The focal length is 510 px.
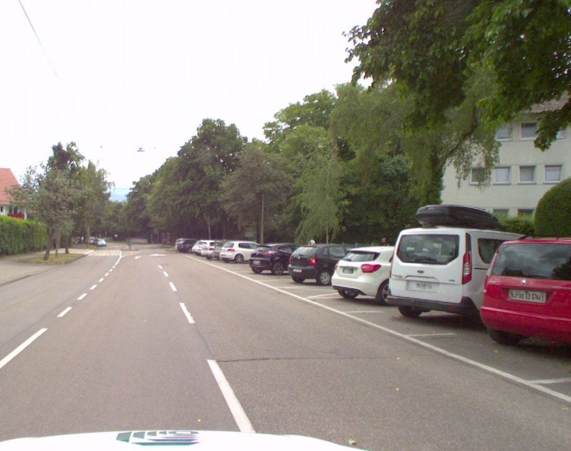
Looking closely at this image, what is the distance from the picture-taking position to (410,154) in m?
28.3

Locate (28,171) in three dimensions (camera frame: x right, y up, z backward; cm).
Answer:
(-1602, 344, -2881)

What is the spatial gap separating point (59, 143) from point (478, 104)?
29.2 metres

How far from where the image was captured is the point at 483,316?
8.27 m

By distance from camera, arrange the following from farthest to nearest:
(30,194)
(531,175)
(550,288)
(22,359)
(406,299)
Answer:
(531,175) → (30,194) → (406,299) → (550,288) → (22,359)

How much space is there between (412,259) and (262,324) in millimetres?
3264

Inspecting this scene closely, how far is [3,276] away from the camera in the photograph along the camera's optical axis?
59.8ft

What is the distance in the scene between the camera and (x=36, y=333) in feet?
25.1

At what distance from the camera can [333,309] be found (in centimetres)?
1175

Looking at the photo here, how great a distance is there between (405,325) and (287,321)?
203cm

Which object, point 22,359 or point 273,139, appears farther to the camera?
point 273,139

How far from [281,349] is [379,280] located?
6.27 m

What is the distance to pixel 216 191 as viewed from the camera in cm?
5262

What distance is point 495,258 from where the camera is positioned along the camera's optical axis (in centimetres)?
841

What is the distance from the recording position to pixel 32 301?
11.7 m

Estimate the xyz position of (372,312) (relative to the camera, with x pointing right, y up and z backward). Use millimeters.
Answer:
(1654, -1831, -11477)

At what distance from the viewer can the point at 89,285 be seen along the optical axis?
16644 millimetres

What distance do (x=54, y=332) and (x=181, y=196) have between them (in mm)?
50914

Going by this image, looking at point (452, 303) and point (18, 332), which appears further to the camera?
point (452, 303)

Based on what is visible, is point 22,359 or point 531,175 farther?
point 531,175

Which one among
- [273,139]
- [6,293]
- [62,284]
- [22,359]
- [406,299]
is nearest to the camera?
[22,359]

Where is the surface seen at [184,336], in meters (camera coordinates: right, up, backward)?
(-1.66, -1.77, -7.99)

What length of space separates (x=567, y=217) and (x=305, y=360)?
1732cm
